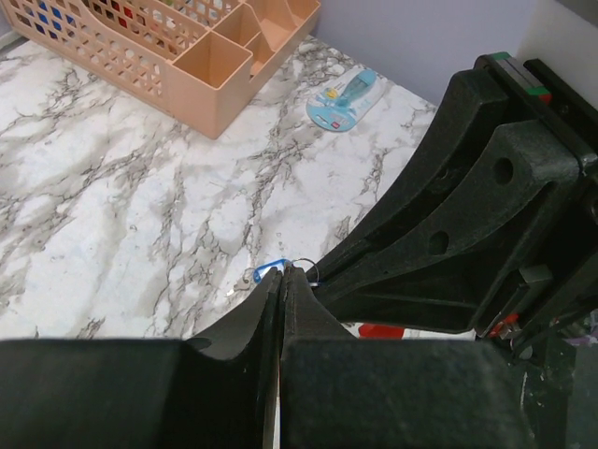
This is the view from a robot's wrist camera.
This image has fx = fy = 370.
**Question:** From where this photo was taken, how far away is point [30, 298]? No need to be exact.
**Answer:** It's about 14 in away.

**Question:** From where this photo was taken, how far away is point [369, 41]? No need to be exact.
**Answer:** It's about 25 in away.

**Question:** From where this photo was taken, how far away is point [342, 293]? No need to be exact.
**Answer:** It's about 6 in away.

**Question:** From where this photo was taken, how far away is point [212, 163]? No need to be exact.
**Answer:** It's about 19 in away.

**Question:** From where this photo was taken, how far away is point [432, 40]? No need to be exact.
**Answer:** It's about 23 in away.

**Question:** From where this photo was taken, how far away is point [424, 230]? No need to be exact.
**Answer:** It's about 5 in away.

